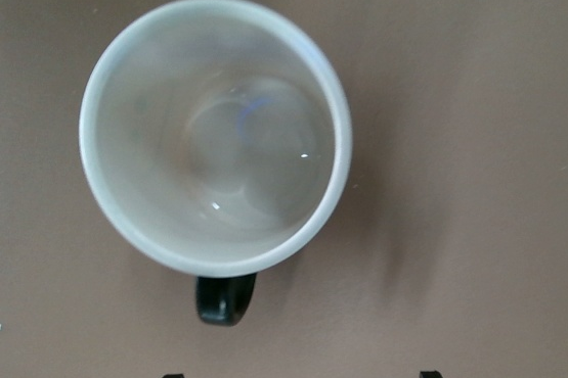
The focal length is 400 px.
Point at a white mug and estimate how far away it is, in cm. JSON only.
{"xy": [216, 136], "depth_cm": 21.3}
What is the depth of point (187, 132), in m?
0.213
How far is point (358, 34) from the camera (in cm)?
20.6
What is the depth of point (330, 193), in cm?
17.6
